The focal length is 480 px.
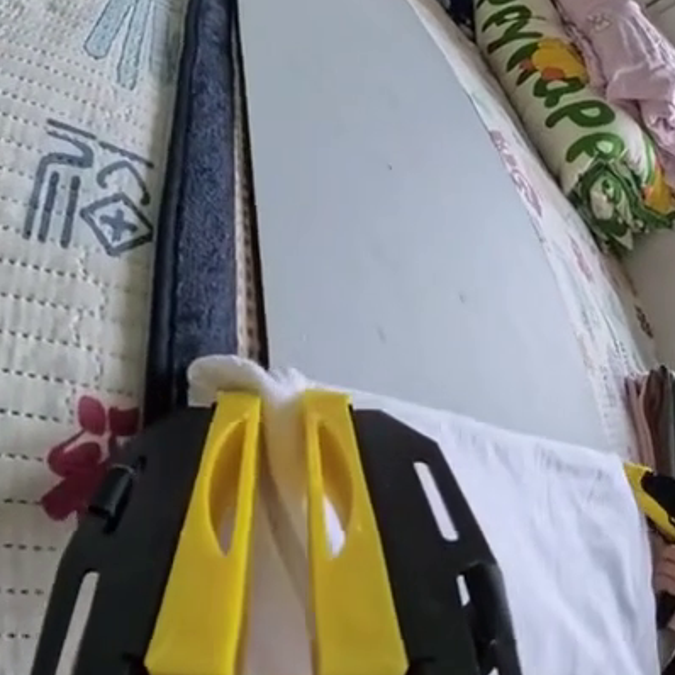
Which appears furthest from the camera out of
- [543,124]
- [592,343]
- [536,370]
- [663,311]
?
[663,311]

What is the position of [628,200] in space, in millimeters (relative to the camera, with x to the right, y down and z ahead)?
(864, -414, 1258)

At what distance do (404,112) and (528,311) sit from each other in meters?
0.226

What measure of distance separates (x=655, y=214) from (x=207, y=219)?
5.240ft

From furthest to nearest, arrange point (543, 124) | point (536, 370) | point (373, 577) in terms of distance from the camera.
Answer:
point (543, 124) → point (536, 370) → point (373, 577)

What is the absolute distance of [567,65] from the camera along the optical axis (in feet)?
3.853

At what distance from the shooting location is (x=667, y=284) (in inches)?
54.77

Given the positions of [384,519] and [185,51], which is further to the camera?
[185,51]

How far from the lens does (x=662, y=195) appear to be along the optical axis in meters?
1.287

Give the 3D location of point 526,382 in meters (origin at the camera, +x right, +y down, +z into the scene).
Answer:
(0.150, 0.033, 0.362)

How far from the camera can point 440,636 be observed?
6.2 centimetres

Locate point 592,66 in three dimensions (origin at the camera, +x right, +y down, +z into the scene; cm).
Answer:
(72.9, -76.5, 113.8)

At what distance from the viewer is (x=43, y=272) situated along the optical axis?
0.149 m

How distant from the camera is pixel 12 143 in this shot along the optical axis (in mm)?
156

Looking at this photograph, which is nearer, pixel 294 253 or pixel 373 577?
pixel 373 577

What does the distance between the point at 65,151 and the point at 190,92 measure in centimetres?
9.3

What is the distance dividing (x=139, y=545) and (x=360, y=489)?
4.2 centimetres

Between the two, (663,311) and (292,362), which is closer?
(292,362)

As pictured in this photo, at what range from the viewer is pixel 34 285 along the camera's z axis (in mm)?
145

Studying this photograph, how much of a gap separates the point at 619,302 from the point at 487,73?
75.1 cm

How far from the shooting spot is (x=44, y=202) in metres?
0.160

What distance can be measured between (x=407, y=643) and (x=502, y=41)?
5.512 feet

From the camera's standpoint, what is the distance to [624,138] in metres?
1.084
